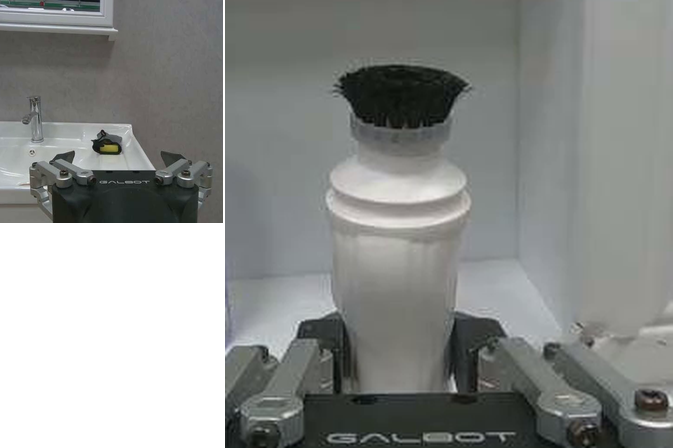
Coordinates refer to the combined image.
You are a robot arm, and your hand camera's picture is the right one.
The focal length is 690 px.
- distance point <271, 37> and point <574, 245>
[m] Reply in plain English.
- Measured point to point, point <271, 37> and point <574, 245> are 0.190 metres apart.
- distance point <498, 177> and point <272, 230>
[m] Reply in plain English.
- Measured point to point, point <498, 177> and point <272, 230> are 0.134 metres apart.
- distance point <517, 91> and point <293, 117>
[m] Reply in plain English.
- Measured point to point, point <517, 91> and point <293, 117> are 0.124 metres apart.
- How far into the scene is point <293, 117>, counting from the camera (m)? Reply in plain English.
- In this image, the depth of point <293, 117> is roughly 0.369 metres.
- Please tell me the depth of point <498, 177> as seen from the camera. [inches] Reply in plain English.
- Point <498, 177> has a depth from the camera of 15.7 inches.
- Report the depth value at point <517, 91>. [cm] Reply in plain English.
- The estimated depth of point <517, 91> from the camera is 38.0 centimetres.
